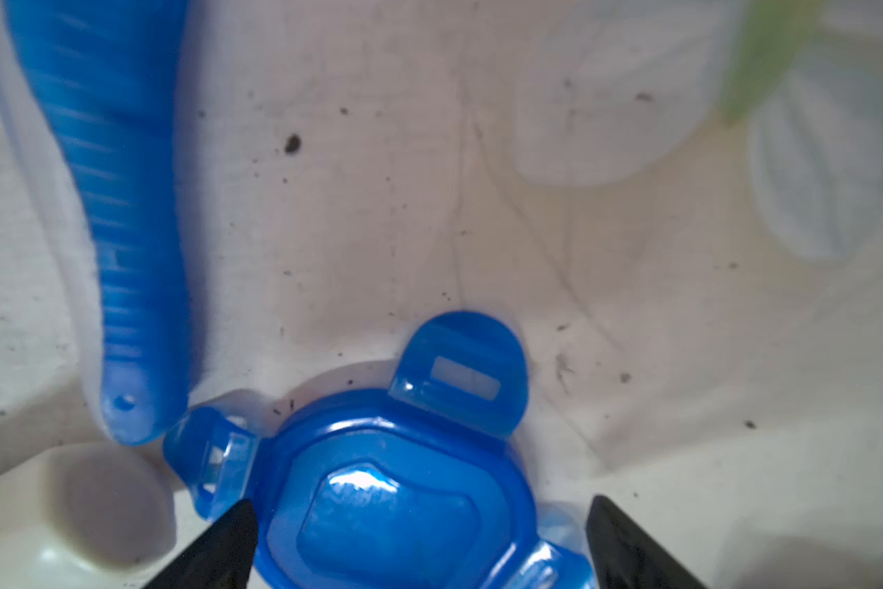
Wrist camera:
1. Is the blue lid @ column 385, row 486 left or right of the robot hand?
Looks like left.
